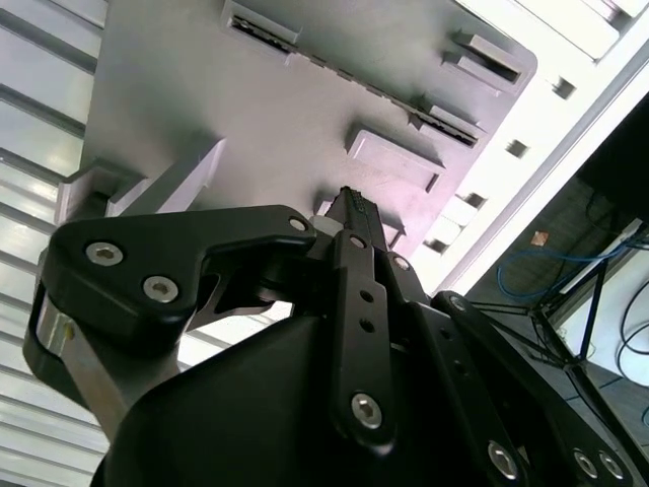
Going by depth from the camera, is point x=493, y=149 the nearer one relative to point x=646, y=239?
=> Yes
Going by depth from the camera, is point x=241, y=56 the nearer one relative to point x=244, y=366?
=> No
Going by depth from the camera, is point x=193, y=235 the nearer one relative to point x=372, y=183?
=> Yes
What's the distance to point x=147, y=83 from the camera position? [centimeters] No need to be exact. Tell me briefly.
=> About 22 cm from the camera.
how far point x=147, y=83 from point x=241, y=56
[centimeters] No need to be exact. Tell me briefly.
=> Just about 6 cm.
